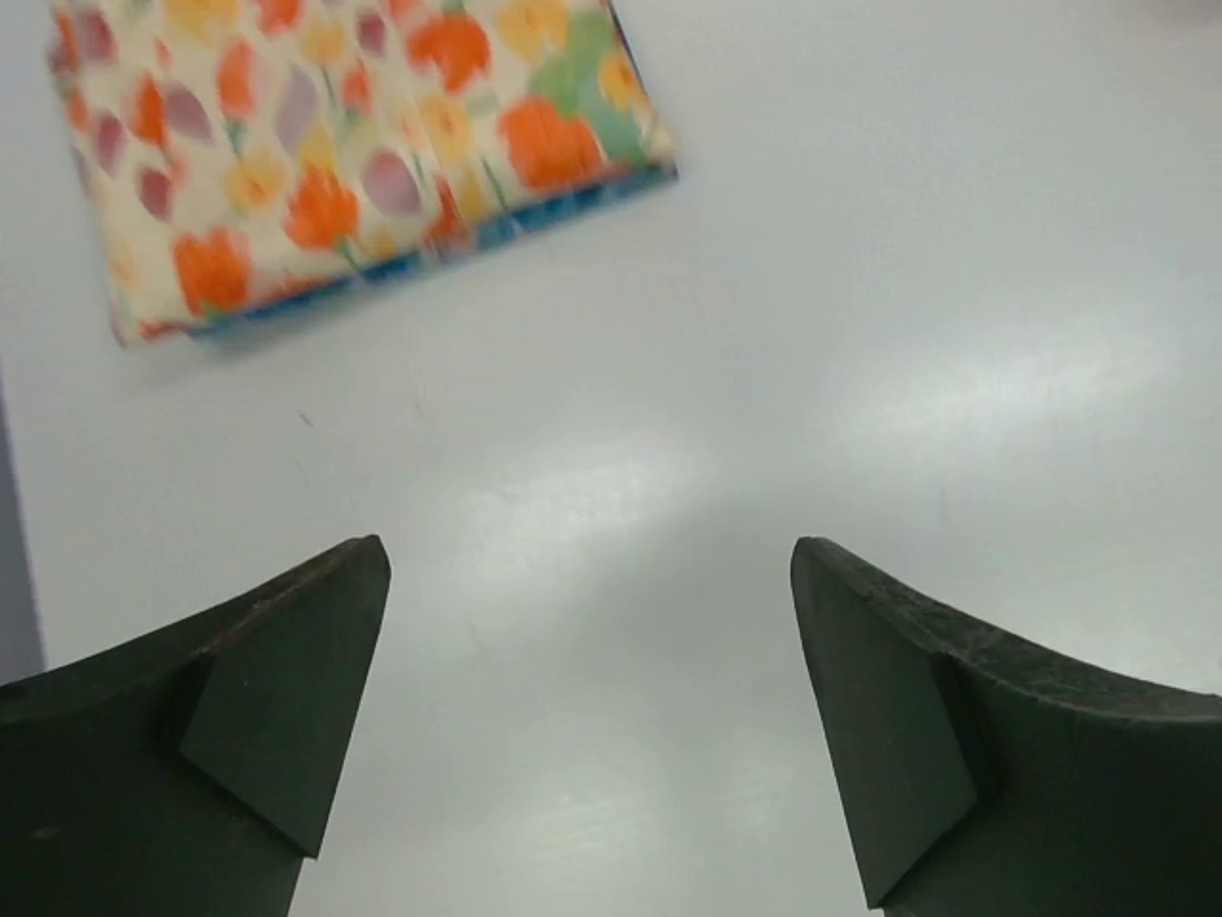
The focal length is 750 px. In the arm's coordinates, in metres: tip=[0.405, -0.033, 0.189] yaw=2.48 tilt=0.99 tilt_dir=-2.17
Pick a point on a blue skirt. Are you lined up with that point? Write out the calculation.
Blue skirt: at (552, 205)
Spot straight below the gripper: (642, 546)
Offset right in the image ≈ -0.038 m
Offset up in the image ≈ 0.150 m
Image right, in the arm's axes = (cos(yaw), sin(yaw)) = (cos(2.48), sin(2.48)) = (-0.789, 0.614)
Image up, in the arm's axes = (-sin(yaw), cos(yaw)) = (-0.614, -0.789)
Move = offset right * image right + offset up * image up = -0.038 * (-0.789, 0.614) + 0.150 * (-0.614, -0.789) = (-0.062, -0.142) m
Goal = tip + move = (0.405, -0.033) + (-0.062, -0.142) = (0.343, -0.175) m
Distance to move = sqrt((-0.062)^2 + (-0.142)^2) = 0.155 m
Lined up (within 0.02 m)? 0.155 >= 0.02, so no
